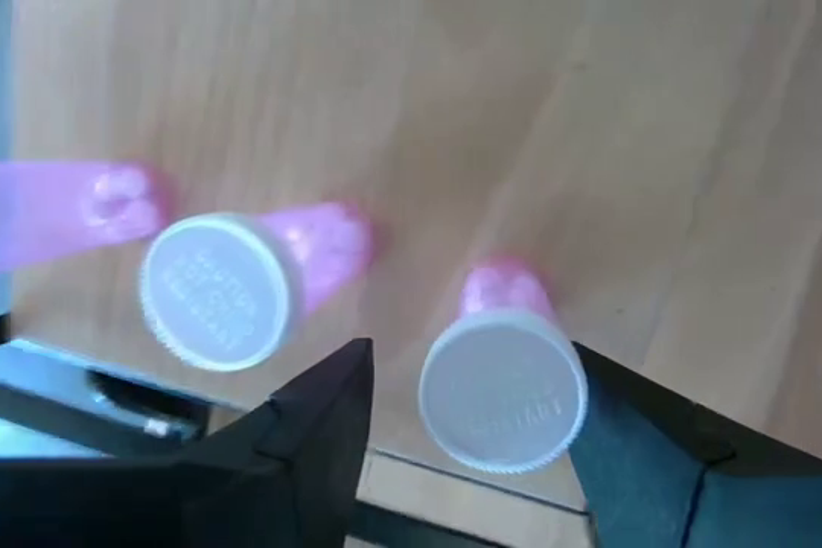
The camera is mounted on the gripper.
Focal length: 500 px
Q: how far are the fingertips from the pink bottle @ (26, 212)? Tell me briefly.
Looks like 4.0 inches.
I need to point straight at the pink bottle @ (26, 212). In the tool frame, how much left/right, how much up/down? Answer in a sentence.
Move 3.8 inches left and 1.3 inches up.
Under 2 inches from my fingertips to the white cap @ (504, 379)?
Yes.
